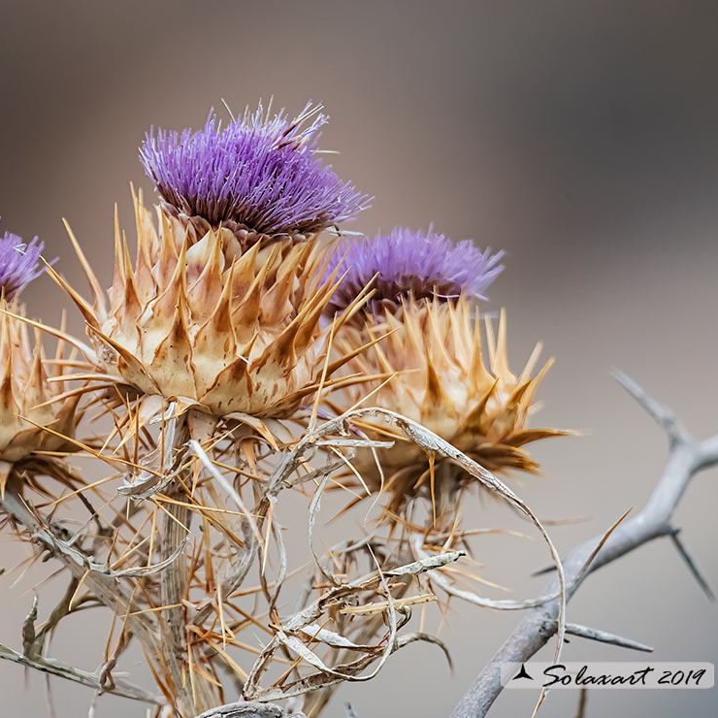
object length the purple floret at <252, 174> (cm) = 4
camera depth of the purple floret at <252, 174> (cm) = 21
